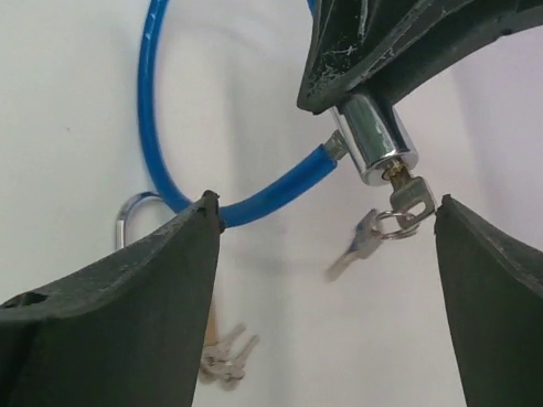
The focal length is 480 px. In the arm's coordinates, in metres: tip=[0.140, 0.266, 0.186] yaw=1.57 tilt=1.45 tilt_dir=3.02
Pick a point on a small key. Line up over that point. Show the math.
Small key: at (235, 373)
Going straight down, the gripper lands at: (78, 295)
Gap right in the image ≈ 0.110 m
Gap up in the image ≈ -0.033 m
Image right, in the arm's axes = (cos(yaw), sin(yaw)) = (cos(1.57), sin(1.57)) = (0.001, 1.000)
Image up, in the arm's axes = (-sin(yaw), cos(yaw)) = (-1.000, 0.001)
Move = gap right × image right + gap up × image up = 0.110 × (0.001, 1.000) + (-0.033) × (-1.000, 0.001) = (0.033, 0.110) m
Goal = tip + move = (0.140, 0.266) + (0.033, 0.110) = (0.173, 0.376) m
Distance to move = √(0.033² + 0.110²) = 0.115 m
Lined up before the move (within 0.02 m)? 0.115 ≥ 0.02, so no
